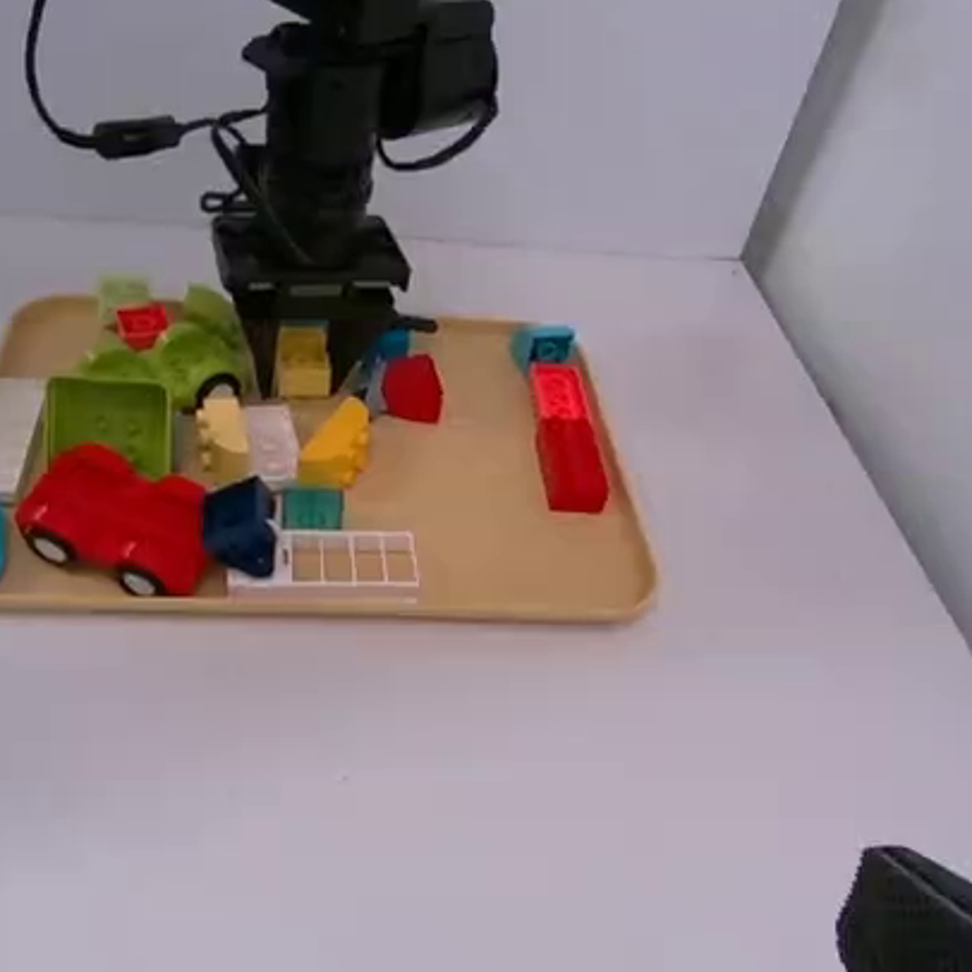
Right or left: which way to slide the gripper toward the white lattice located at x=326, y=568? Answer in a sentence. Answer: In the photo, the white lattice located at x=326, y=568 is found to the left of the gripper.
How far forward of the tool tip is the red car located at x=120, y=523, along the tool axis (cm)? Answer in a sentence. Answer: Along the tool axis, the red car located at x=120, y=523 sits beyond the tool tip by 34.8 cm.
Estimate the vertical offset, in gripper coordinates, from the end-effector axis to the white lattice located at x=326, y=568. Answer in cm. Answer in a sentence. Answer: The up/down move of the end effector in its own frame that lines it up with the white lattice located at x=326, y=568 is 14.0 cm down.
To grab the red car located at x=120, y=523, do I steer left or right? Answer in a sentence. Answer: To reach the red car located at x=120, y=523, the hand has to go left.
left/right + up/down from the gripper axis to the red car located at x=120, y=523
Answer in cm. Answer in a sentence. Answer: The in-plane displacement from the gripper axis to the red car located at x=120, y=523 amounts to 13.7 cm left and 10.9 cm down.
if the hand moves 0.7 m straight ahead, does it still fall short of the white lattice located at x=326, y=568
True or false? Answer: False.
